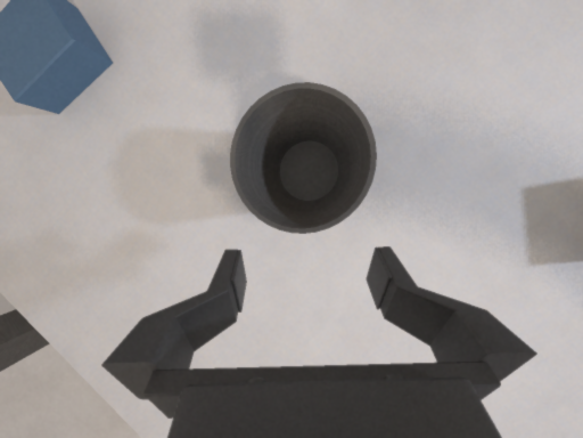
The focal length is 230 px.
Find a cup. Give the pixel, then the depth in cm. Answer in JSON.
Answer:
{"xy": [303, 157], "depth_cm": 19.7}

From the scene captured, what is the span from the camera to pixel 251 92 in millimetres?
200

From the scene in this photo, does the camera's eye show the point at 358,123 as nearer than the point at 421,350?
Yes

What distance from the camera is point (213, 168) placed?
0.702ft

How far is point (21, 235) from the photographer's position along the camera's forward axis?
25.5cm

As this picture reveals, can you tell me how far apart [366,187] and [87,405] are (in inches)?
70.61

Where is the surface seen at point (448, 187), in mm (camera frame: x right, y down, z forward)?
(130, -26, 188)

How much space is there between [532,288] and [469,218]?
0.079 meters

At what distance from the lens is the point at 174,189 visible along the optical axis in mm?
222

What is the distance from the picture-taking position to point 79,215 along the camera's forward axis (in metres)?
0.241

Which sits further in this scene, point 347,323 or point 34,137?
point 34,137

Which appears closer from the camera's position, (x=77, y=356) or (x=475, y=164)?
(x=475, y=164)

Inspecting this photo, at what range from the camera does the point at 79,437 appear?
1199mm

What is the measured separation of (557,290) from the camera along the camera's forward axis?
0.187 m

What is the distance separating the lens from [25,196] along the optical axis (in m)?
0.248

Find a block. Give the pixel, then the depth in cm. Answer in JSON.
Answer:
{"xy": [48, 53], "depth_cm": 18.3}

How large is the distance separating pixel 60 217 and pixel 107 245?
0.202 ft

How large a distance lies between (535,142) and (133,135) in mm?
347

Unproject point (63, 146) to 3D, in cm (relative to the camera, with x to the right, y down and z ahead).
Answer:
(-23.5, -7.5, 23.3)
